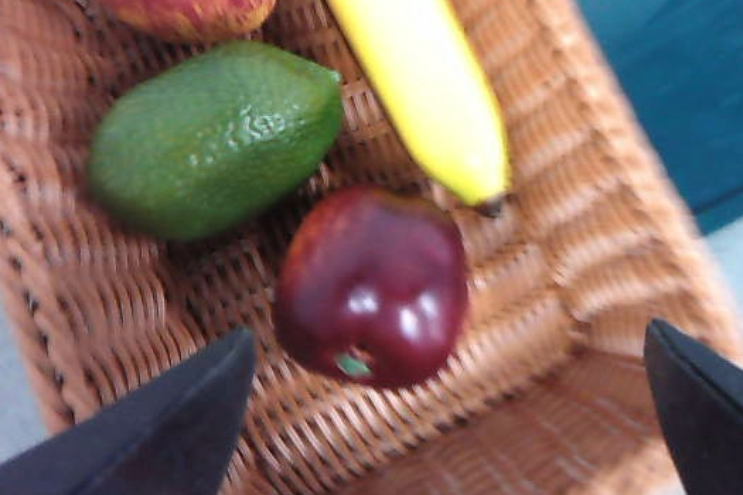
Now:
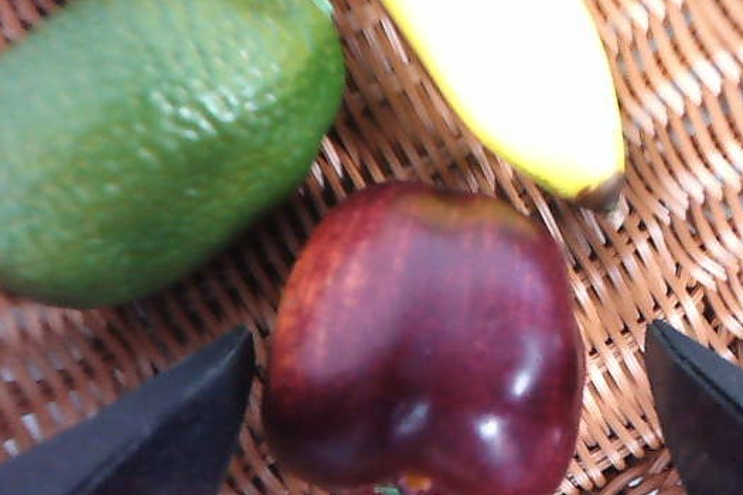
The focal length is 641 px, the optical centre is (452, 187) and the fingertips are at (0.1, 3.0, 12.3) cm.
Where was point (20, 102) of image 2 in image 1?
[167, 105]
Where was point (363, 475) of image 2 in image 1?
[331, 339]
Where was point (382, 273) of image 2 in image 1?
[357, 223]
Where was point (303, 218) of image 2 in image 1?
[300, 210]
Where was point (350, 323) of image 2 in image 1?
[337, 251]
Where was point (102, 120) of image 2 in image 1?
[212, 120]
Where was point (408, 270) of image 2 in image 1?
[371, 225]
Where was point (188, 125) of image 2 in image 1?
[257, 130]
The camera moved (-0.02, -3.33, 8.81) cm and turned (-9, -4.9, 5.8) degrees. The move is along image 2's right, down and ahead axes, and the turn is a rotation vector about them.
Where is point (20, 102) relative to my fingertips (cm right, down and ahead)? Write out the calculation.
In image 1: (167, 105)
Lens distortion: small
Without the rotation = (167, 105) rotated by (9, 4.9, -5.8) degrees = (211, 31)
Disparity in x = 211 - 20 = 191 px
Pixels from centre = 211 - 452 = -241 px
Depth = (focal length * move right - pixels from centre * move ahead) / disparity = (641 * (-0.02) - (-241) * 8.81) / 191 = (-12.82 - (-2123.21)) / 191 = 2110.39 / 191 = 11.0 cm
Right of the camera = (x - centre x) * depth / focal length = (20 - 452) * 11.0 / 641 = -7.4 cm
Down from the camera = (y - centre y) * depth / focal length = (102 - 187) * 11.0 / 641 = -1.5 cm
Offset = (right, down, depth) - fingertips = (-7.4, -1.5, 11.0) - (0.1, 3.0, 12.3) = (-7.5, -4.5, -1.3) cm
Between the fingers? no
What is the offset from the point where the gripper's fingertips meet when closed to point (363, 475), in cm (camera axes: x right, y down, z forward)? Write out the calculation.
In image 1: (331, 339)
Lens distortion: small
Without the rotation = (331, 339) rotated by (9, 4.9, -5.8) degrees = (400, 243)
Disparity in y = 243 - 475 = -232 px
Pixels from centre = 243 - 187 = 56 px
Depth = (focal length * move down - pixels from centre * move ahead) / disparity = (641 * (-3.33) - 56 * 8.81) / (-232) = (-2134.53 - 493.36) / (-232) = -2627.89 / (-232) = 11.3 cm
Right of the camera = (x - centre x) * depth / focal length = (363 - 452) * 11.3 / 641 = -1.6 cm
Down from the camera = (y - centre y) * depth / focal length = (475 - 187) * 11.3 / 641 = 5.1 cm
Offset = (right, down, depth) - fingertips = (-1.6, 5.1, 11.3) - (0.1, 3.0, 12.3) = (-1.7, 2.1, -1.0) cm
Between the fingers? maybe
